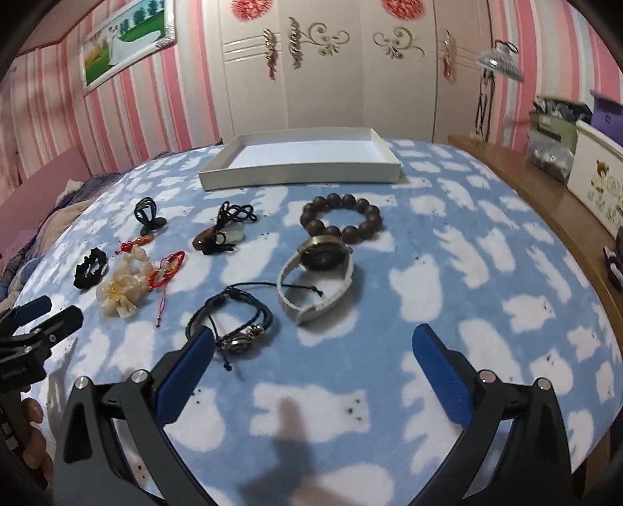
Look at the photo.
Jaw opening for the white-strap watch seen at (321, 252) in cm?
The width across the white-strap watch seen at (321, 252) works out to 5 centimetres.

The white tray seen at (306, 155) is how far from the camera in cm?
Relative to the camera, the white tray seen at (306, 155) sits at a depth of 46 centimetres.

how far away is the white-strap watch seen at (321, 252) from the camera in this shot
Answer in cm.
The distance between the lens and the white-strap watch seen at (321, 252) is 21 centimetres.

